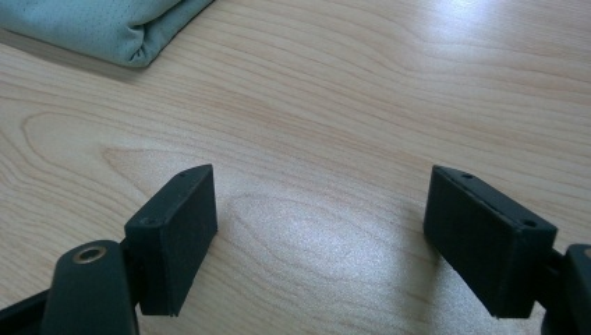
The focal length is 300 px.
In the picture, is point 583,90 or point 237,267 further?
point 583,90

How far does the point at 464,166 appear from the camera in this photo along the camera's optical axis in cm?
12.1

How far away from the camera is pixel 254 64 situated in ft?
0.483

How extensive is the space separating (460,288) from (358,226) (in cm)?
3.8

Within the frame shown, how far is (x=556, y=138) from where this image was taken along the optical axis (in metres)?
0.127

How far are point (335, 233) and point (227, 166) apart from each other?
0.049 metres

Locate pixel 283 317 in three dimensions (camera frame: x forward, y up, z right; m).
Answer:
(0.094, -0.047, -0.004)

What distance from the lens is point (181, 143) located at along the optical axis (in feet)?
0.409

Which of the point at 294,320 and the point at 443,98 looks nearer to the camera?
the point at 294,320

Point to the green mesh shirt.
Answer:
(105, 24)

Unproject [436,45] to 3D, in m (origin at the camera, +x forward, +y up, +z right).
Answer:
(0.155, 0.063, 0.073)

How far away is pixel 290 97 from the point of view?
13.7 cm

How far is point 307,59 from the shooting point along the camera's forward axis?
0.490 feet

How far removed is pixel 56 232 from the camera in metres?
0.106

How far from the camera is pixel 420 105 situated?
136 mm

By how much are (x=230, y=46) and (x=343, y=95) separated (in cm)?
6.4

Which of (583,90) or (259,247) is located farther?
(583,90)

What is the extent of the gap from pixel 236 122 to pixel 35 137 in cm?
8.3
